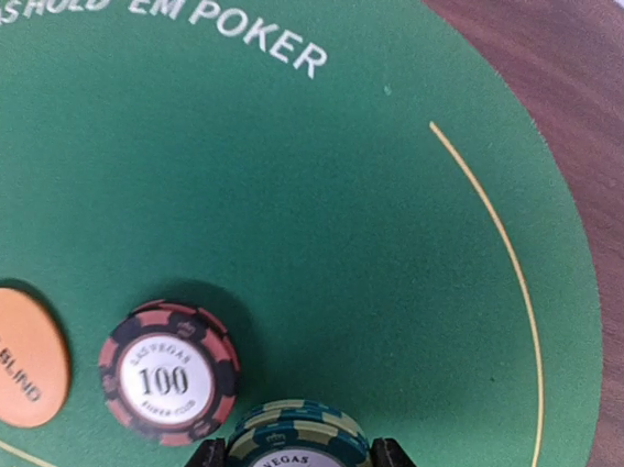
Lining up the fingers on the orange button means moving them 0.094 meters to the left and 0.018 meters up.
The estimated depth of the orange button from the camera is 0.097 meters.
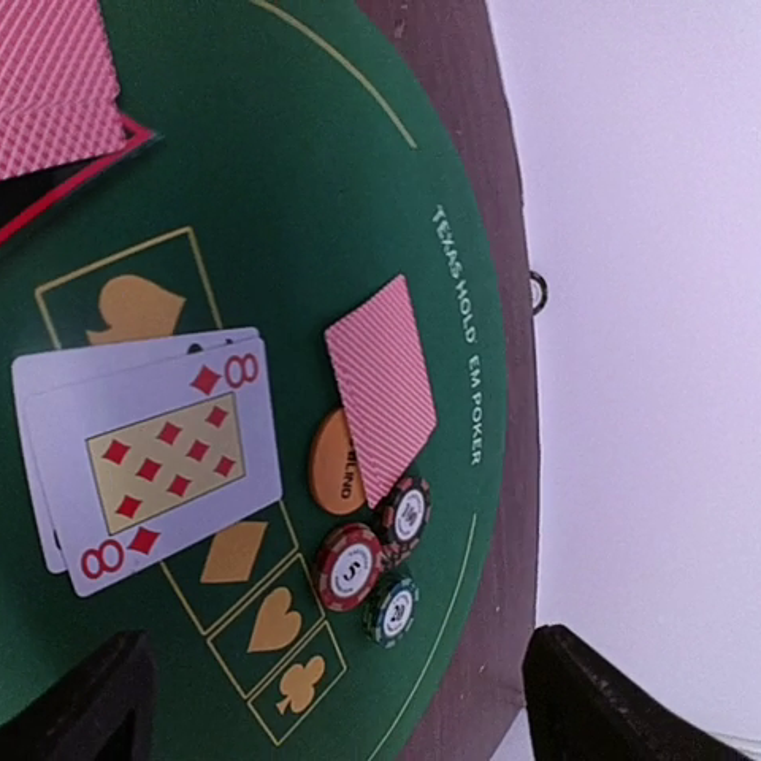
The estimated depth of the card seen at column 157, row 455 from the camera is 0.161 meters.
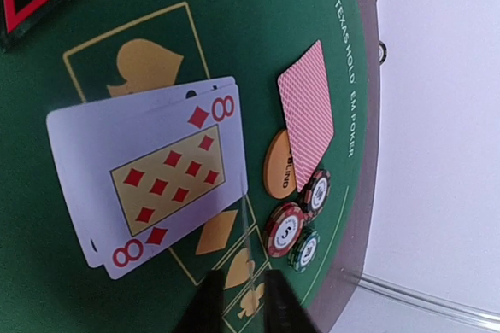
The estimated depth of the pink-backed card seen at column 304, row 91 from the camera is 0.188 meters.
